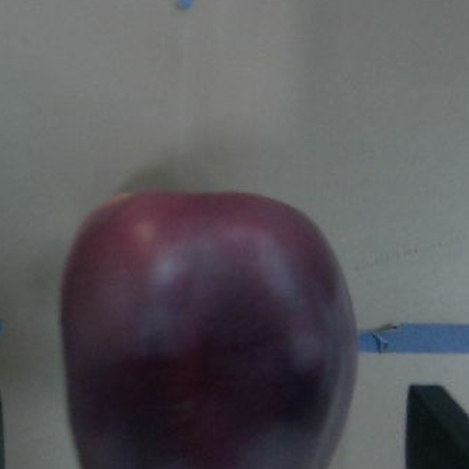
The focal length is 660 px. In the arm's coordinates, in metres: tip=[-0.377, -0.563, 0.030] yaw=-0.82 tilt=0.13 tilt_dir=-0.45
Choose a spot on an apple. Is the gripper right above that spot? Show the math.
Apple: pixel (209, 349)
Spot straight below the gripper: (189, 380)
Offset right in the image ≈ 0.005 m
Offset up in the image ≈ 0.007 m
Image right, in the arm's axes = (cos(yaw), sin(yaw)) = (cos(-0.82), sin(-0.82)) = (0.682, -0.731)
Image up, in the arm's axes = (-sin(yaw), cos(yaw)) = (0.731, 0.682)
Move = offset right × image right + offset up × image up = 0.005 × (0.682, -0.731) + 0.007 × (0.731, 0.682) = (0.009, 0.001) m
Target = tip + move = (-0.377, -0.563) + (0.009, 0.001) = (-0.368, -0.562) m
Distance to move = √(0.009² + 0.001²) = 0.009 m
Lined up (within 0.02 m)? 0.009 < 0.02, so yes
